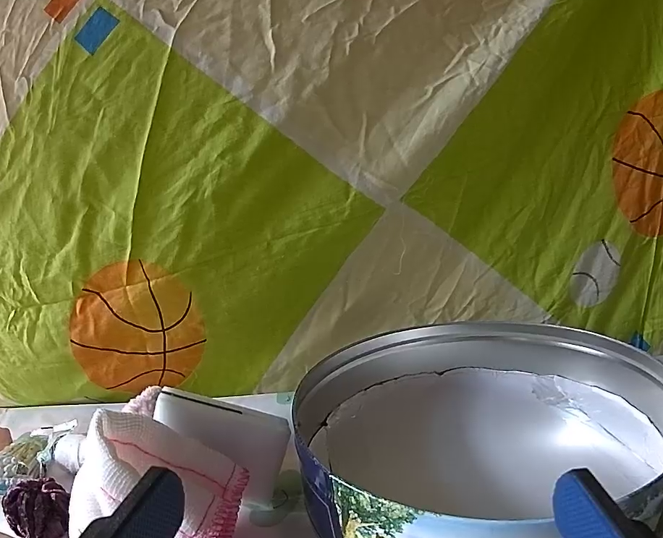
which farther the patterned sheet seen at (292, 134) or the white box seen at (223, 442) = the patterned sheet
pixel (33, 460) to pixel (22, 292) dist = 17.5 centimeters
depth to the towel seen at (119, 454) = 20.2 centimeters
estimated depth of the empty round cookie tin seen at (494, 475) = 25.9 centimeters
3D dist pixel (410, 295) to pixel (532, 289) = 12.5 centimeters
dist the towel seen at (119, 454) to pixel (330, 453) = 15.5 centimeters
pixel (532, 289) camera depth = 41.1 centimeters
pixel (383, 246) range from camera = 39.9 centimeters
